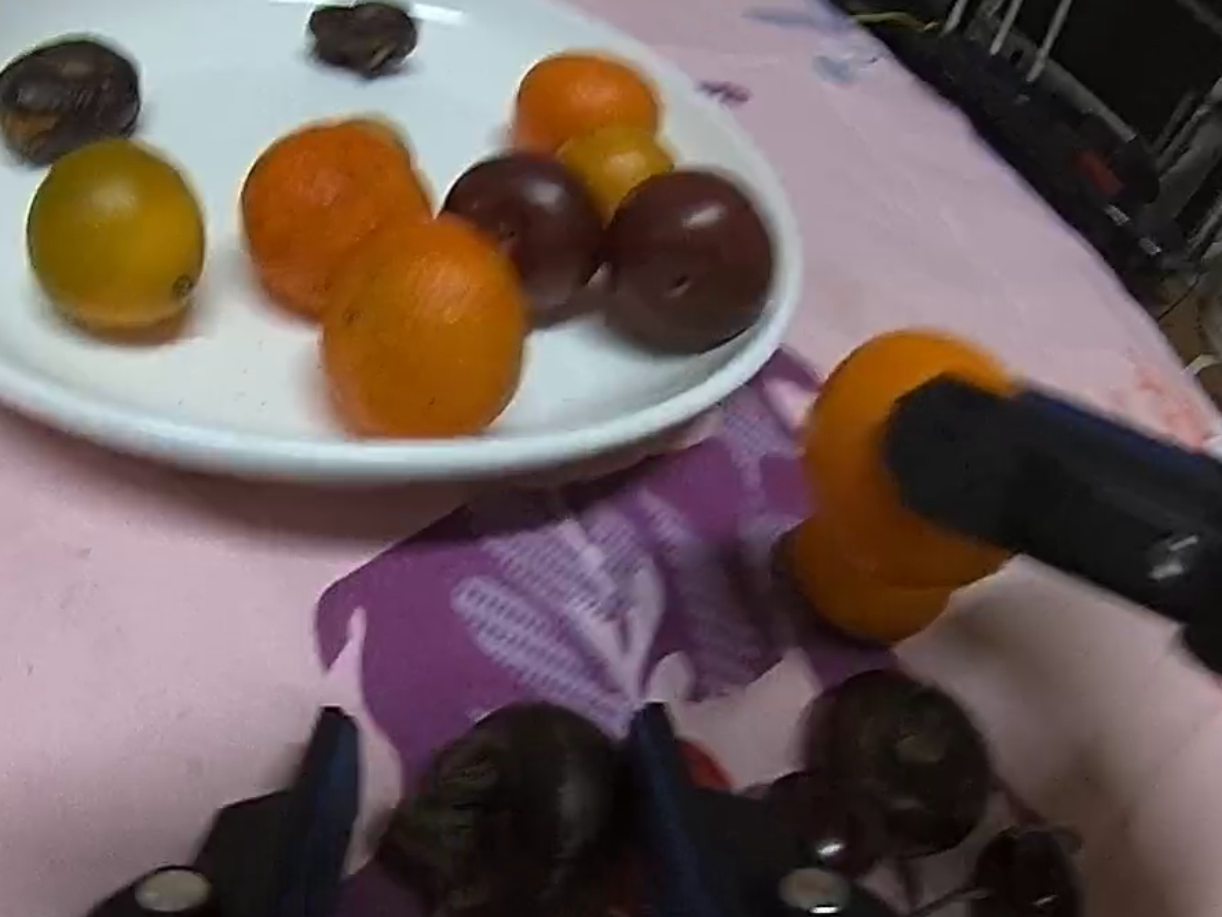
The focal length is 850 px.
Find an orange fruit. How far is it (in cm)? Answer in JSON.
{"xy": [425, 329], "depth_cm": 13.8}
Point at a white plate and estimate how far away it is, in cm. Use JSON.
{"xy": [211, 13], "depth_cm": 24.3}
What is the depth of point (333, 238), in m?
0.16
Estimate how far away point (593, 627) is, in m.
0.17
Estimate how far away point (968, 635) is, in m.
0.19
